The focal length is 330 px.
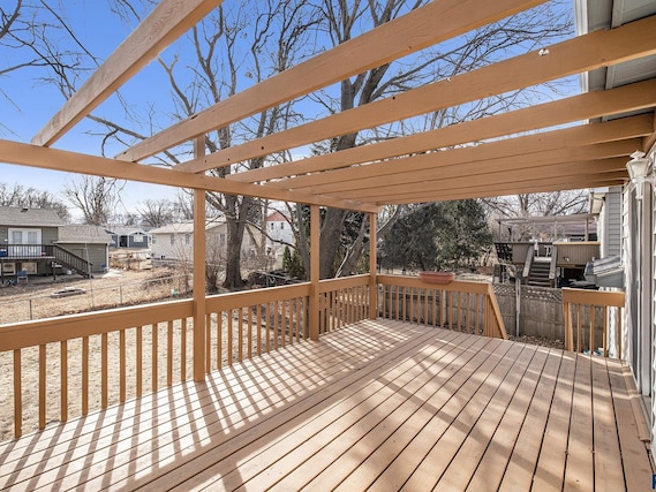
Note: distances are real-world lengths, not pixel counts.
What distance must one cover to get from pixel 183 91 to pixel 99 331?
7030 mm

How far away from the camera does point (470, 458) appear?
7.27 feet

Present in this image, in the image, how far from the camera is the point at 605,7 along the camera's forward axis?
1195mm

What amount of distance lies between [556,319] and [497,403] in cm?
593

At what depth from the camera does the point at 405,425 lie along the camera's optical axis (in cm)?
261

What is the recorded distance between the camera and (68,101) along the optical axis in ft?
6.59

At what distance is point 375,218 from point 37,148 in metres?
4.82

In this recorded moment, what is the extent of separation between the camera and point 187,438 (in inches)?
97.4

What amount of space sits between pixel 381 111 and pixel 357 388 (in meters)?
2.58

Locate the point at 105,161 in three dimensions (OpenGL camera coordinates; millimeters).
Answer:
(-1835, 695, -2743)

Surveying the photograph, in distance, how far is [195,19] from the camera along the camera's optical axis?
1217 mm

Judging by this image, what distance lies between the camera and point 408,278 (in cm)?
601

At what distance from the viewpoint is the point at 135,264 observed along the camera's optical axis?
20.7 m

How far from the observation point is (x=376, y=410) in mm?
2834

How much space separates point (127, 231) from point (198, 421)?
38882 millimetres

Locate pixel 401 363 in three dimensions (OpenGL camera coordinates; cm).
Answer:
(89, -141, -392)

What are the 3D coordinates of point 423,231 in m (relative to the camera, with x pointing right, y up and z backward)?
(4.20, 0.65, -14.24)

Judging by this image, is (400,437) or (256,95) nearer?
(256,95)

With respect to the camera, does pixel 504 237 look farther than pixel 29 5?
Yes

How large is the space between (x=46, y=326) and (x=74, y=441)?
89 cm

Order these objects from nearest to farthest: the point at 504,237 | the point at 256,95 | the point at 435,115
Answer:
the point at 256,95 → the point at 435,115 → the point at 504,237

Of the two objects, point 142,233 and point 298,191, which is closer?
point 298,191

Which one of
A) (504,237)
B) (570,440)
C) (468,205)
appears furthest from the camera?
(504,237)
